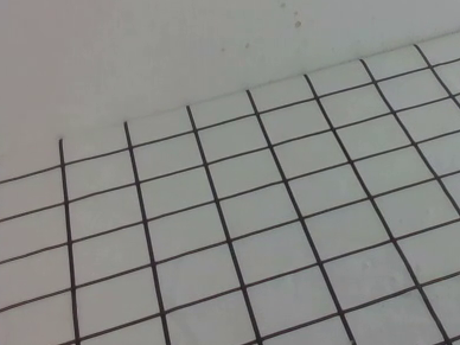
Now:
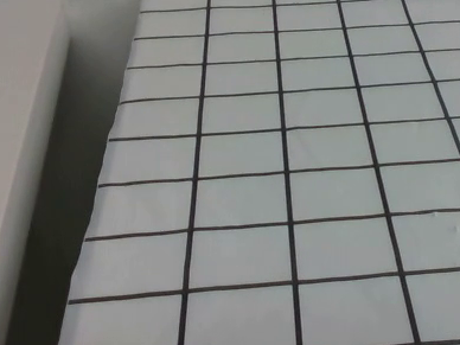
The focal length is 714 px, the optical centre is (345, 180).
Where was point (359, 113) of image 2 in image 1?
[235, 275]
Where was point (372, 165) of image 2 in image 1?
[256, 340]
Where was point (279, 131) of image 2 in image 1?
[157, 315]
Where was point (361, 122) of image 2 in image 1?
[237, 287]
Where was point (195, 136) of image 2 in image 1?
[72, 343]
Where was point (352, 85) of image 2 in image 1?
[223, 240]
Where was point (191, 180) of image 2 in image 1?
out of view
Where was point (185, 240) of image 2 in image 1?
out of view
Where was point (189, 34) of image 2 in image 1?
[47, 205]
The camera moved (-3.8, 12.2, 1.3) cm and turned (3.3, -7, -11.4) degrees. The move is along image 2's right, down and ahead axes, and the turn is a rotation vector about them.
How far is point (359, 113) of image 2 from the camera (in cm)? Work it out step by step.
Same point in image 1: (235, 275)
Lens distortion: small
Corrected for the turn = (235, 275) rotated by (-3.3, 7, 11.4) degrees = (301, 301)
Parallax in y = 301 − 113 = 188 px
Pixels from centre = 301 − 180 = 121 px
Depth = (focal length × move down − pixels from centre × move ahead) ÷ parallax = (714 × 12.2 − 121 × 1.3) ÷ 188 = (8710.8 − 157.3) ÷ 188 = 8553.5 ÷ 188 = 45.5 cm
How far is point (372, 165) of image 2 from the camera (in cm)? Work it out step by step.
Same point in image 1: (256, 340)
Lens distortion: small
Corrected for the turn = (256, 340) rotated by (-3.3, 7, 11.4) degrees = (309, 369)
Parallax in y = 369 − 165 = 204 px
Pixels from centre = 369 − 180 = 189 px
Depth = (focal length × move down − pixels from centre × move ahead) ÷ parallax = (714 × 12.2 − 189 × 1.3) ÷ 204 = (8710.8 − 245.7) ÷ 204 = 8465.1 ÷ 204 = 41.5 cm
